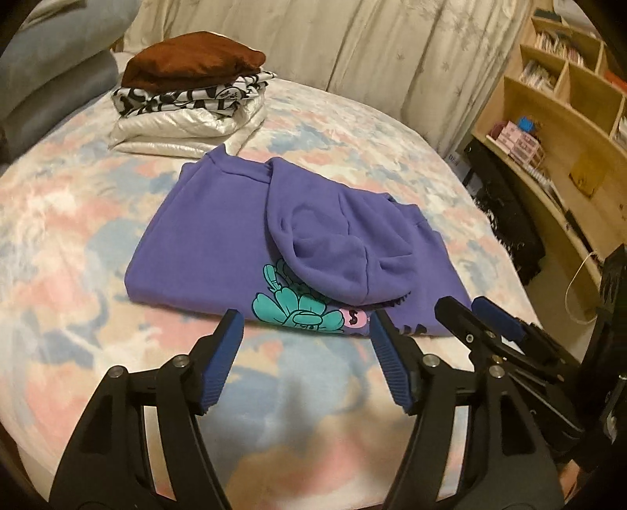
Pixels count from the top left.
Q1. Range to point (283, 285)?
A1. approx. 25.9 cm

Q2. How far back from the lens is point (289, 189)?
A2. approx. 35.9 cm

Q3. Estimate the distance between the camera and point (221, 55).
A3. approx. 32.2 cm

Q4. Could you check which is nearer to the camera, point (488, 126) or point (329, 317)?
A4. point (329, 317)

Q5. Depth-wise, how much farther is point (467, 92) than point (275, 387)?
A5. approx. 86.0 cm

